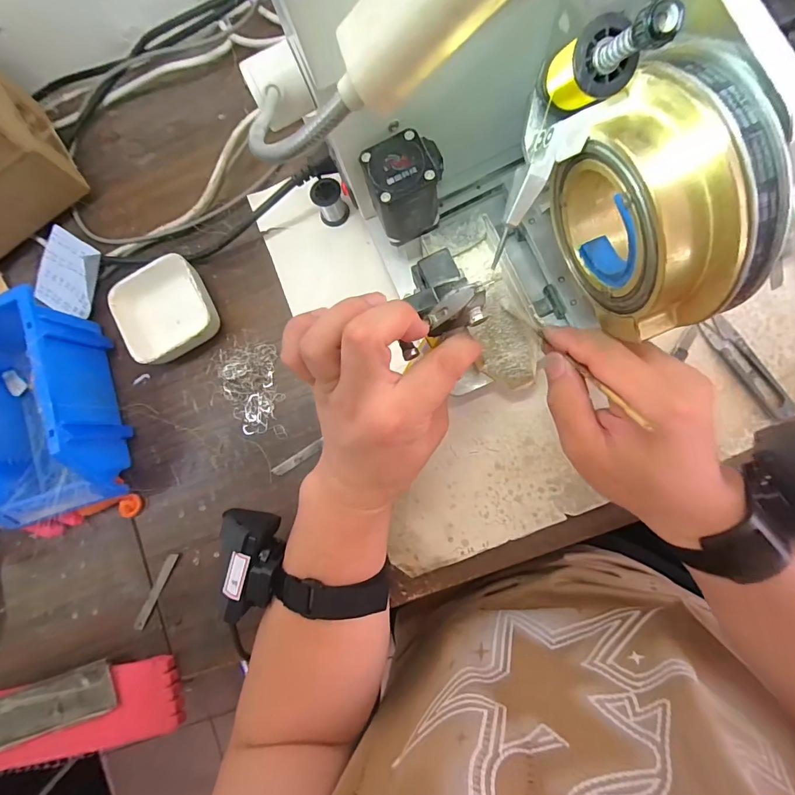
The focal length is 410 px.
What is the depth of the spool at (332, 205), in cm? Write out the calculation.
Edges: (320, 178), (339, 226)
Real size ~ 4.7 cm
Apparent size = sqrt((339 - 320)**2 + (226 - 178)**2) = 52 px
Depth = focal length * real size / apparent size = 410 * 4.7 / 52 = 37.1 cm
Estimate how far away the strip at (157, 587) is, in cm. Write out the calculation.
Edges: (176, 553), (137, 631)
Real size ~ 8.1 cm
Apparent size = sqrt((176 - 137)**2 + (631 - 553)**2) = 87 px
Depth = focal length * real size / apparent size = 410 * 8.1 / 87 = 38.2 cm
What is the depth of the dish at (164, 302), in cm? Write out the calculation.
Edges: (121, 335), (206, 288)
Real size ~ 9.1 cm
Apparent size = sqrt((206 - 121)**2 + (335 - 288)**2) = 97 px
Depth = focal length * real size / apparent size = 410 * 9.1 / 97 = 38.5 cm
